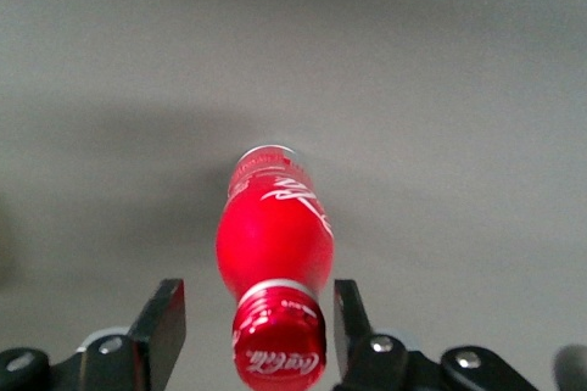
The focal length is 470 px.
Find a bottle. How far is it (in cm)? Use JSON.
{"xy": [274, 236], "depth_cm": 17.2}
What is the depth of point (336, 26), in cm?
29.7
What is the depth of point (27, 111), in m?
0.29
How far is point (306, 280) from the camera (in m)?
0.16
